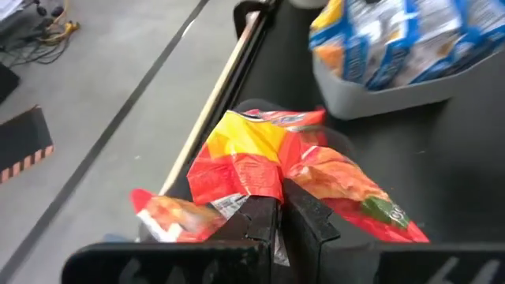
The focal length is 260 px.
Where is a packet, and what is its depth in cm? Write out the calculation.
Pixel: (364, 34)
Edge pixels: (309, 44), (413, 44)
Size in pixels = 413 − 309 = 104 px
Physical size ≈ 11.1 cm
Distance = focal length × physical size ÷ size in pixels = 260 × 11.1 ÷ 104 = 27.8 cm
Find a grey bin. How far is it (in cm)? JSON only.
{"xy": [353, 102], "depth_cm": 32.4}
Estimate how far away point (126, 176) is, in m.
1.340
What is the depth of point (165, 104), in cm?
155.0
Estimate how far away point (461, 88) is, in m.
0.358
